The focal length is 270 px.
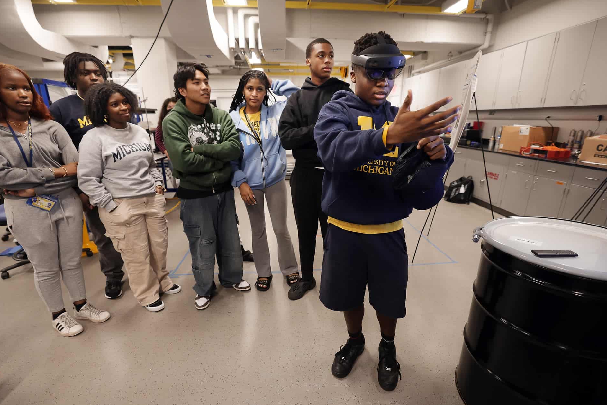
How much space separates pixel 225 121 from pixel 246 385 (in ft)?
5.20

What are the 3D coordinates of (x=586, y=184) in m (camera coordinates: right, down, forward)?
(3.03, -0.19, 2.97)

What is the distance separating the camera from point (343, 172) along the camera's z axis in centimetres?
111

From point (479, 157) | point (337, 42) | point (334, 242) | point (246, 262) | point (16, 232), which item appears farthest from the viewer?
point (337, 42)

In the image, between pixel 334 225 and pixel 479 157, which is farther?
pixel 479 157

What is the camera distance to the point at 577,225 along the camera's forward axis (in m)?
1.17

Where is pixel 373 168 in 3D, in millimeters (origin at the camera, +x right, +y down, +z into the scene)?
(271, -133, 1067)

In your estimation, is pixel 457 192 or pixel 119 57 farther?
pixel 119 57

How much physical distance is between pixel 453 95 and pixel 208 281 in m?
5.83

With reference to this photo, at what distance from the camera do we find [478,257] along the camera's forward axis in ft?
8.95

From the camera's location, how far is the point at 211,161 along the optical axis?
1.75 m

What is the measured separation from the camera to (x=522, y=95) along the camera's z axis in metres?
4.26

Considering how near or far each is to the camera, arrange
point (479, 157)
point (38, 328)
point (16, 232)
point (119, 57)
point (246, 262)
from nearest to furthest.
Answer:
point (16, 232) → point (38, 328) → point (246, 262) → point (479, 157) → point (119, 57)

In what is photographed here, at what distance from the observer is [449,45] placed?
5.40m

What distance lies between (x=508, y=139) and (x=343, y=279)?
4293 millimetres

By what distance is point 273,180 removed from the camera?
199 cm

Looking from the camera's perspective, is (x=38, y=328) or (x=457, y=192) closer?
(x=38, y=328)

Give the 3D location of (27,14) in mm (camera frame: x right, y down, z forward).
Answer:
(-4272, -2903, 4248)

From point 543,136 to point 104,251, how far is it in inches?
212

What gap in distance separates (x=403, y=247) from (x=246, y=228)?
103 inches

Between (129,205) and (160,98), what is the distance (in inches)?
161

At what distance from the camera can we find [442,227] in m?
3.50

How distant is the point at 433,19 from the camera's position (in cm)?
509
